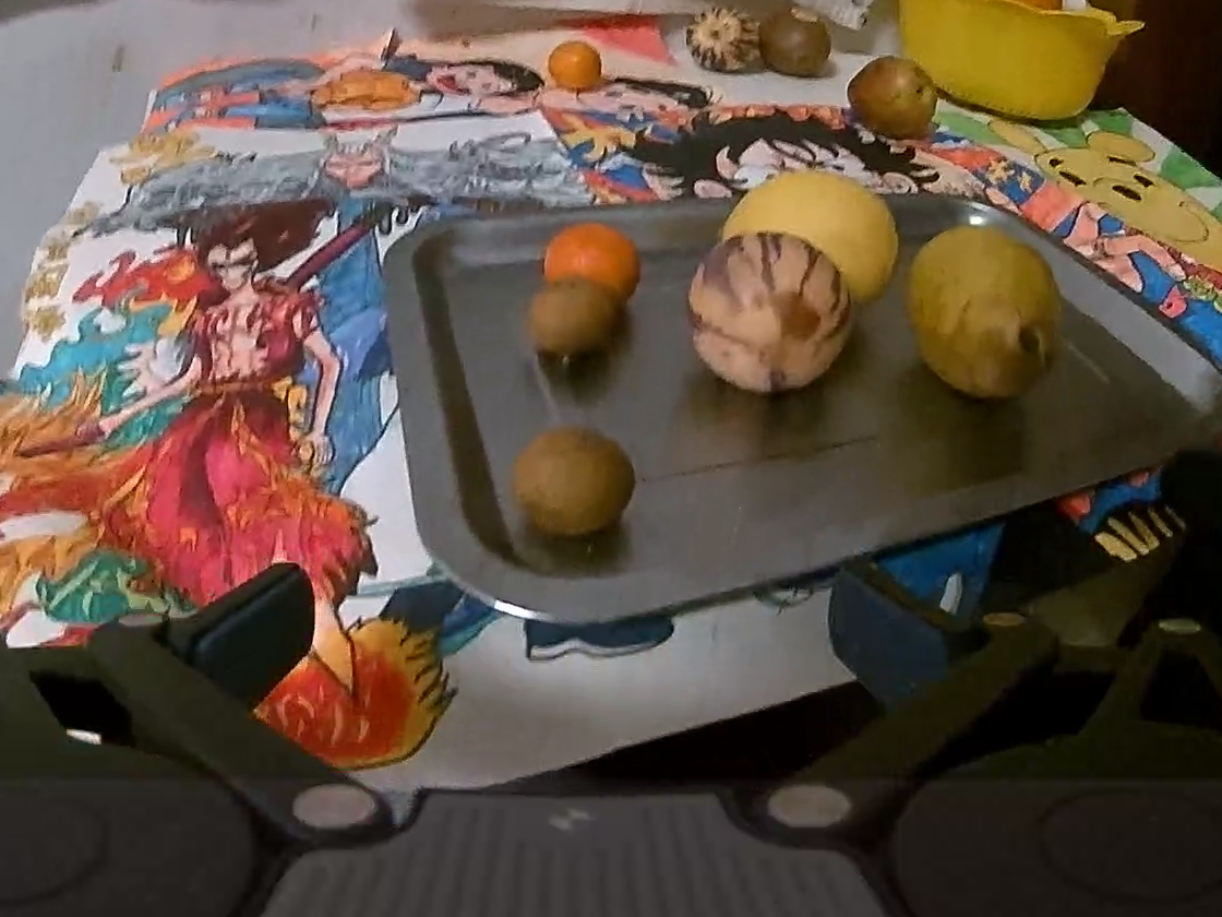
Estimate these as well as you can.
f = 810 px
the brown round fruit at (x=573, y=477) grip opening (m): 0.029
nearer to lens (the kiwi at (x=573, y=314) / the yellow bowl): kiwi
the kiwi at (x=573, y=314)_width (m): 0.029
